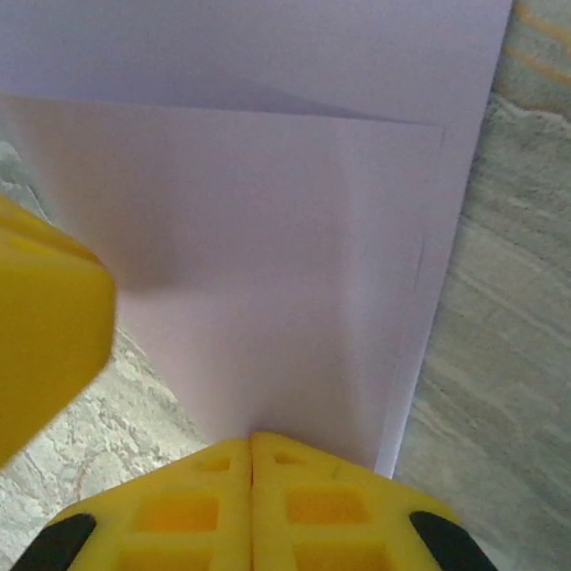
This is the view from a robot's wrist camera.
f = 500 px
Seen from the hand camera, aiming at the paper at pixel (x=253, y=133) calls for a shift up.
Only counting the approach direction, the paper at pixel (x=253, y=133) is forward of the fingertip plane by 1.4 cm.
